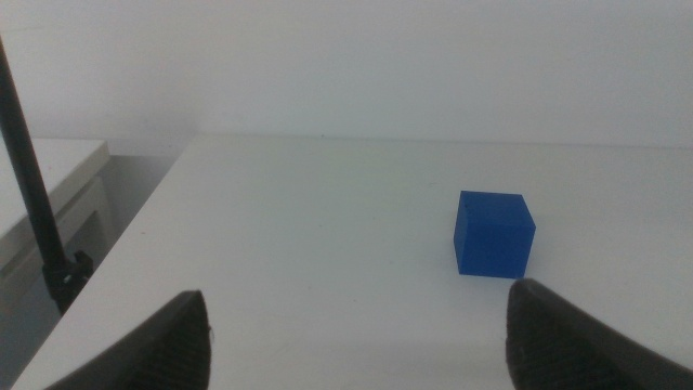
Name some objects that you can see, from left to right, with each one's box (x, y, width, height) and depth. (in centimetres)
1. black metal pole: [0, 38, 92, 275]; 42.1 cm
2. blue cube: [454, 191, 82, 87]; 36.6 cm

